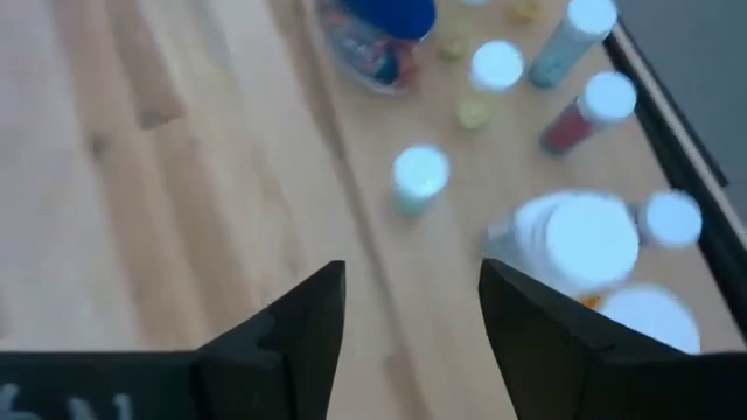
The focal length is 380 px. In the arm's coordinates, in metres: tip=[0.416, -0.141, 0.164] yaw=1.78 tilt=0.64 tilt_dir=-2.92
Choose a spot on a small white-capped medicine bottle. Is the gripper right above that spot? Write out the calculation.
Small white-capped medicine bottle: at (668, 215)
Going straight down, the gripper lands at: (399, 301)
Gap right in the picture ≈ 0.147 m
Gap up in the picture ≈ 0.044 m
Picture right, in the arm's axes = (cos(yaw), sin(yaw)) = (cos(1.78), sin(1.78)) = (-0.208, 0.978)
Picture up, in the arm's axes = (-sin(yaw), cos(yaw)) = (-0.978, -0.208)
Move = gap right × picture right + gap up × picture up = 0.147 × (-0.208, 0.978) + 0.044 × (-0.978, -0.208) = (-0.074, 0.135) m
Goal = tip + move = (0.416, -0.141) + (-0.074, 0.135) = (0.342, -0.006) m
Distance to move = √((-0.074)² + 0.135²) = 0.154 m
Lined up (within 0.02 m)? 0.154 ≥ 0.02, so no
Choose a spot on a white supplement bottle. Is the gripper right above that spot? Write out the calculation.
White supplement bottle: at (566, 239)
Going straight down, the gripper lands at: (399, 301)
Gap right in the picture ≈ 0.065 m
Gap up in the picture ≈ 0.020 m
Picture right, in the arm's axes = (cos(yaw), sin(yaw)) = (cos(1.78), sin(1.78)) = (-0.208, 0.978)
Picture up, in the arm's axes = (-sin(yaw), cos(yaw)) = (-0.978, -0.208)
Move = gap right × picture right + gap up × picture up = 0.065 × (-0.208, 0.978) + 0.020 × (-0.978, -0.208) = (-0.033, 0.059) m
Goal = tip + move = (0.416, -0.141) + (-0.033, 0.059) = (0.383, -0.082) m
Distance to move = √((-0.033)² + 0.059²) = 0.068 m
Lined up (within 0.02 m)? 0.068 ≥ 0.02, so no
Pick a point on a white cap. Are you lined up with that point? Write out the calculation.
White cap: at (642, 307)
Going straight down, the gripper lands at: (399, 301)
Gap right in the picture ≈ 0.106 m
Gap up in the picture ≈ -0.006 m
Picture right, in the arm's axes = (cos(yaw), sin(yaw)) = (cos(1.78), sin(1.78)) = (-0.208, 0.978)
Picture up, in the arm's axes = (-sin(yaw), cos(yaw)) = (-0.978, -0.208)
Move = gap right × picture right + gap up × picture up = 0.106 × (-0.208, 0.978) + (-0.006) × (-0.978, -0.208) = (-0.016, 0.105) m
Goal = tip + move = (0.416, -0.141) + (-0.016, 0.105) = (0.400, -0.036) m
Distance to move = √((-0.016)² + 0.105²) = 0.106 m
Lined up (within 0.02 m)? 0.106 ≥ 0.02, so no
